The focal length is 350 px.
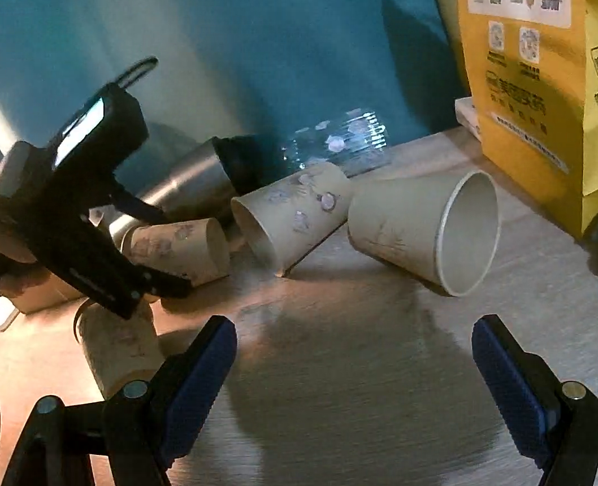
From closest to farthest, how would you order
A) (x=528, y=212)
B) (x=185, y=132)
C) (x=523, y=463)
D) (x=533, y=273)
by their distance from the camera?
(x=523, y=463) < (x=533, y=273) < (x=528, y=212) < (x=185, y=132)

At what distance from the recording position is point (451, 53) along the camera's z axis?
319 mm

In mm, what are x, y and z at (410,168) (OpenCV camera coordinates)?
(108, -73, 323)

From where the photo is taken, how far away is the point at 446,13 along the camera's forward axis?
286 mm

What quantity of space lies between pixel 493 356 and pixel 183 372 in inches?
3.53

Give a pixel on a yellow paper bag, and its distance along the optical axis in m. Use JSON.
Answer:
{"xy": [546, 40], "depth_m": 0.127}

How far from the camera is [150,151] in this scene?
398mm

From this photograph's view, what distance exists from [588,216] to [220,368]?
217mm

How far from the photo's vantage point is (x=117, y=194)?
0.268 meters

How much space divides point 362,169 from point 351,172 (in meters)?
0.012

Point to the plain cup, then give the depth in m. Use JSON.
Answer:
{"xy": [427, 232], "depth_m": 0.167}

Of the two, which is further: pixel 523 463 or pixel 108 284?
pixel 108 284

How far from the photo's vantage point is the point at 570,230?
180 mm

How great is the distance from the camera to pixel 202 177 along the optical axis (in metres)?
0.324

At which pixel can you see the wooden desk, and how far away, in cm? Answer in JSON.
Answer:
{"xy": [359, 390], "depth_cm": 17.7}

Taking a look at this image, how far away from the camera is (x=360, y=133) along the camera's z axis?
0.315 metres

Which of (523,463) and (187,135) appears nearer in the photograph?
(523,463)

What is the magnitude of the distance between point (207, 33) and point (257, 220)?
216 millimetres

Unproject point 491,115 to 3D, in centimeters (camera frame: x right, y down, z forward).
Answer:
(15.0, -10.2, 23.2)

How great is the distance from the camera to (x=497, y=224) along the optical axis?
0.197 metres
